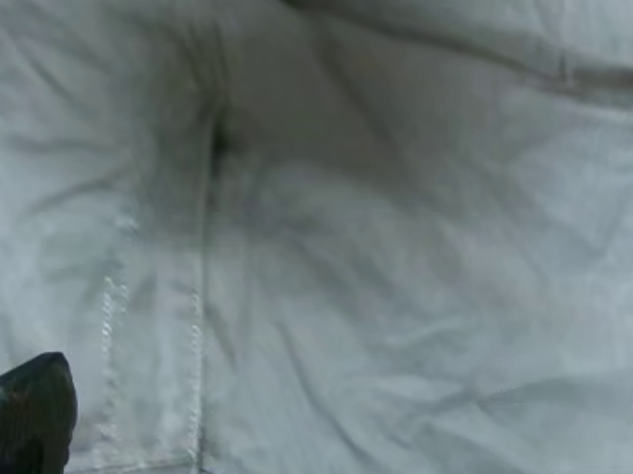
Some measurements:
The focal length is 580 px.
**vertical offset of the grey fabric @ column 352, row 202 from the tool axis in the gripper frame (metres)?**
Down: 0.044 metres.

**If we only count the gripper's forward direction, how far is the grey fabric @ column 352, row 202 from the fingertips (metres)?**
0.166 metres.

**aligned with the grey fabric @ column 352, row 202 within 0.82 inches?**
no

